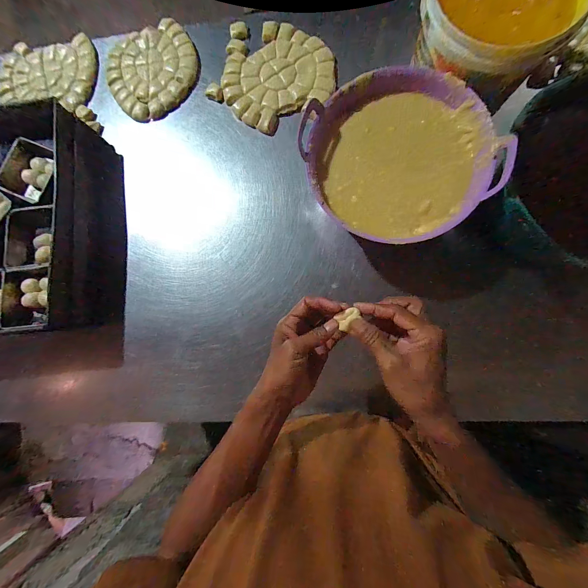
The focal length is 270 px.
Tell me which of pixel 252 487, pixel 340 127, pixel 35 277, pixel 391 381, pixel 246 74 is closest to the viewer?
pixel 391 381

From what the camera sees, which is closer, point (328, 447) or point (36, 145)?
point (328, 447)

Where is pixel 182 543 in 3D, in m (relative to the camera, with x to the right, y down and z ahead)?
(-0.124, 0.276, 0.295)

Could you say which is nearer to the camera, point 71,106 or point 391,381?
point 391,381

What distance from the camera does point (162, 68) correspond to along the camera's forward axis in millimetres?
594

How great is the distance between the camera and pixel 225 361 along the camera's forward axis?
54.7 centimetres

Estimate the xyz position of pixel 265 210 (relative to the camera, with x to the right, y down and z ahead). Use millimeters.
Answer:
(-58, -174, 551)

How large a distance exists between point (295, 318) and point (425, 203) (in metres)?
0.290

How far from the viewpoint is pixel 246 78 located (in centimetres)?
56.5

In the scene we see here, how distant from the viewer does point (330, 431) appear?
0.379m

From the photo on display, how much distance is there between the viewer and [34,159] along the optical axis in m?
0.546

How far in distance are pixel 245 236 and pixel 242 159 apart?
0.547ft

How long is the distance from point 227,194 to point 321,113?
0.242 m

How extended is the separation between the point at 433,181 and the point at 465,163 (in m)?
0.053

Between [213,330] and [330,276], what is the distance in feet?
0.853

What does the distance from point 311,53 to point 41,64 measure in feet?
2.144

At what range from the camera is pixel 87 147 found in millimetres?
538

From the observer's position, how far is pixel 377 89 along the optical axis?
0.447 m

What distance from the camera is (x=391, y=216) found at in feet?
1.418

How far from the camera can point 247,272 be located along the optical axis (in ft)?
1.779

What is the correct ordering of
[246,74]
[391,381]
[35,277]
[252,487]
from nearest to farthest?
1. [391,381]
2. [252,487]
3. [35,277]
4. [246,74]

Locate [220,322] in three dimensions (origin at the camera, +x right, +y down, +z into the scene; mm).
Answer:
(-149, 57, 540)

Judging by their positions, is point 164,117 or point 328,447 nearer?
point 328,447
